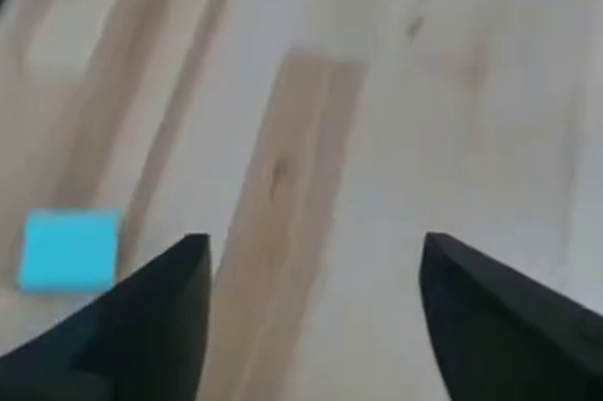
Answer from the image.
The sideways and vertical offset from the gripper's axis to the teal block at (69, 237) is 10 centimeters to the left and 6 centimeters down.
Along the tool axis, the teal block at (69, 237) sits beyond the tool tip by 13 centimeters.
